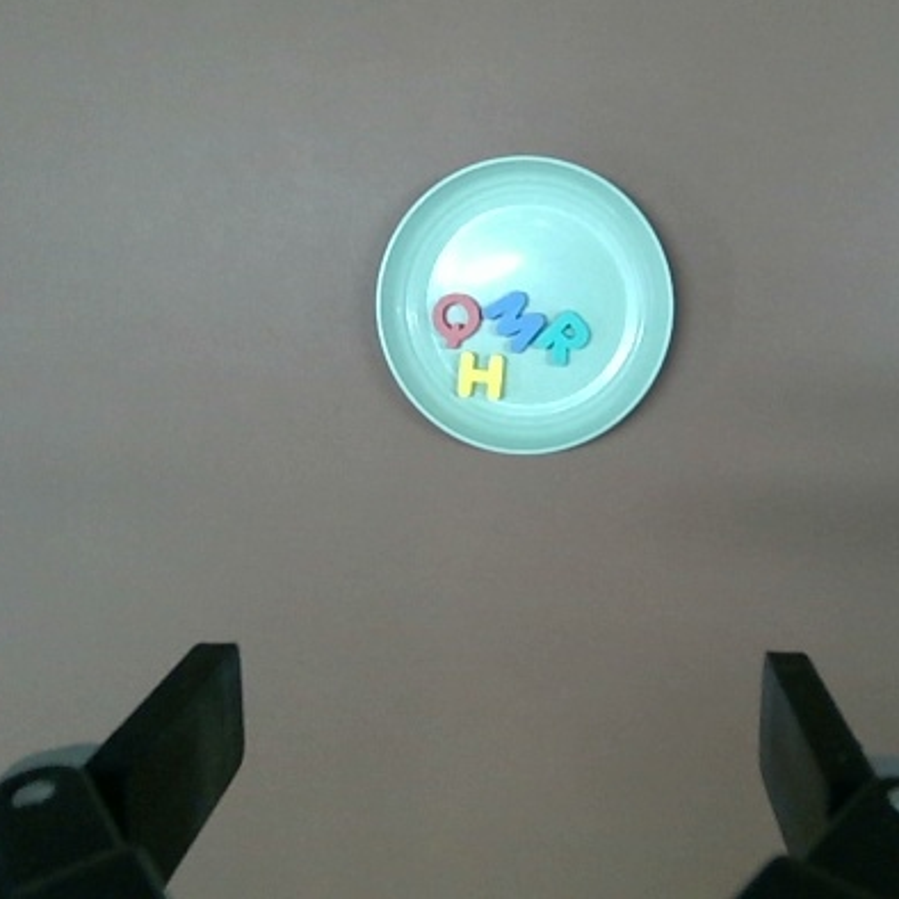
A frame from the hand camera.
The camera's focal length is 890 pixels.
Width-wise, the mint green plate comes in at 7.8 inches.
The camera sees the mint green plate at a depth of 23.9 inches.
